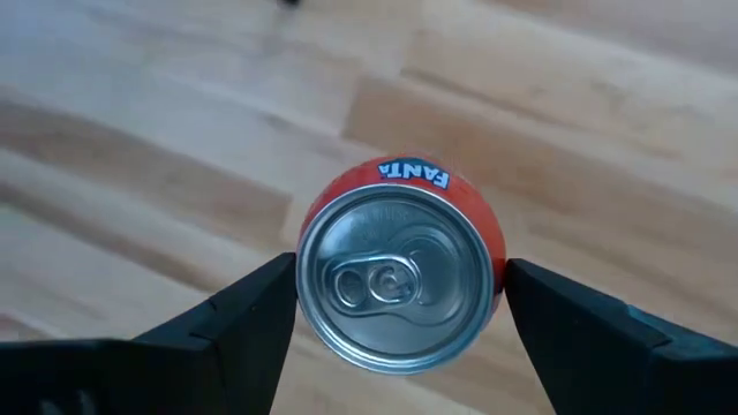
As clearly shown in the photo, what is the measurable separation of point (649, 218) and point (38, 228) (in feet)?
1.338

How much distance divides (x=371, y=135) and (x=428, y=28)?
6.5cm

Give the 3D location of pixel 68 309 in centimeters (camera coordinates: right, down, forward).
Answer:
(-23.8, 7.9, 28.6)

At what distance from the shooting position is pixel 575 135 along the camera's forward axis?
19.7 centimetres

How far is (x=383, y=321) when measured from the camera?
0.105 m

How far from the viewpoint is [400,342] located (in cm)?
10.6

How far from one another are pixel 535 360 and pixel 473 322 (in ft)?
0.057

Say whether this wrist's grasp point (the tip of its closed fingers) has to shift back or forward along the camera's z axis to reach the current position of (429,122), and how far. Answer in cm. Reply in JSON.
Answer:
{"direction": "forward", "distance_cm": 10.2}

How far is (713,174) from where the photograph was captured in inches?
7.40

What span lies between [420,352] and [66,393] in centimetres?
8.5

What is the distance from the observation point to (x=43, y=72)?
254 millimetres

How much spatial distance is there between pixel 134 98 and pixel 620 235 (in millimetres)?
308

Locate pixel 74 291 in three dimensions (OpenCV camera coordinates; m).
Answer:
(-0.230, 0.063, 0.282)

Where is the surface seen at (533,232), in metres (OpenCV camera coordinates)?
(0.089, 0.014, 0.210)

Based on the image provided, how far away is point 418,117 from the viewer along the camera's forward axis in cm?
21.1

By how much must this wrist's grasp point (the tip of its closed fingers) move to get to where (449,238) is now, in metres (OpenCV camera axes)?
(0.009, -0.011, -0.010)

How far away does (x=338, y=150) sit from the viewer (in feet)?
0.734

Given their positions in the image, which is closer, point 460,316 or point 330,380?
point 460,316

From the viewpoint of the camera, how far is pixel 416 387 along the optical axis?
241 millimetres

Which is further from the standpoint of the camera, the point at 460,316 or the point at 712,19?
the point at 712,19

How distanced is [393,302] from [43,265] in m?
0.316

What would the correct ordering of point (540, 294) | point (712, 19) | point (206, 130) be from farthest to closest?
point (206, 130), point (712, 19), point (540, 294)

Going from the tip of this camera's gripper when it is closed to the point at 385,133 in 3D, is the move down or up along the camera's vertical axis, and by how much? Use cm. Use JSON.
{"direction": "up", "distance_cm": 6.2}

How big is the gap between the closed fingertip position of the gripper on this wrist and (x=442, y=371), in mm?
156

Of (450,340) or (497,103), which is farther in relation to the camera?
(497,103)

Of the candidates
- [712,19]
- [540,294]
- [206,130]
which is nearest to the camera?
[540,294]

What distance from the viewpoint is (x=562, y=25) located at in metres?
0.190
